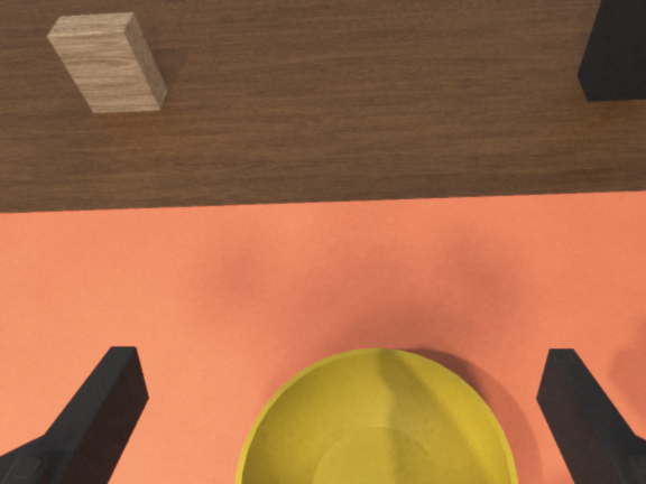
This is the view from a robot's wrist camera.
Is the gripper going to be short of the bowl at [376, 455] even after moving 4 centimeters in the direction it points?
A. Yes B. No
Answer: A. Yes
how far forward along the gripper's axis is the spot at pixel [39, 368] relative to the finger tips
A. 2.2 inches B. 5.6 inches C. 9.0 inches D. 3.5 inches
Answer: B. 5.6 inches
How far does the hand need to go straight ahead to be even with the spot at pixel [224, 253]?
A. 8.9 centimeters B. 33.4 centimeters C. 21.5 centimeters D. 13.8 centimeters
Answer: C. 21.5 centimeters
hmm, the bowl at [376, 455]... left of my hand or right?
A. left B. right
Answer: B. right
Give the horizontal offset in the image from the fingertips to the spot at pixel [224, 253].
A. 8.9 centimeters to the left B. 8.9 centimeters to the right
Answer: A. 8.9 centimeters to the left
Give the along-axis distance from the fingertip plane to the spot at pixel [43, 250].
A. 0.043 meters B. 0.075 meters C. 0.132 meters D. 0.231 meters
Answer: D. 0.231 meters
